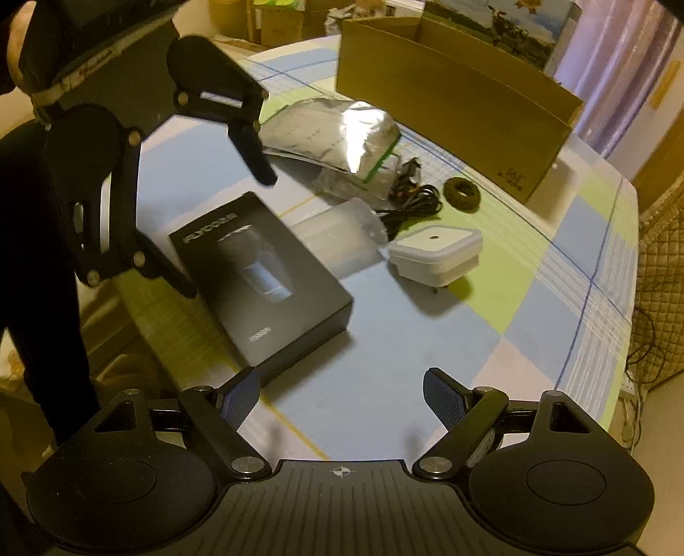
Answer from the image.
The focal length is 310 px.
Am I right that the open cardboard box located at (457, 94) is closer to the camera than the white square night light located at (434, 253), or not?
nope

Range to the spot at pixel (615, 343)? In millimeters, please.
I'd say 269 millimeters.

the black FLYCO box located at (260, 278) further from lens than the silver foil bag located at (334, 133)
nope

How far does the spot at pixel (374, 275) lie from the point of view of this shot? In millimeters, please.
Its depth is about 270 millimeters.

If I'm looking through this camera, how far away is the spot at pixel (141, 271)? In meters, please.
Estimated at 0.150 meters.

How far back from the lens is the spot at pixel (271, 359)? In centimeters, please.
I'd say 18.2 centimeters.

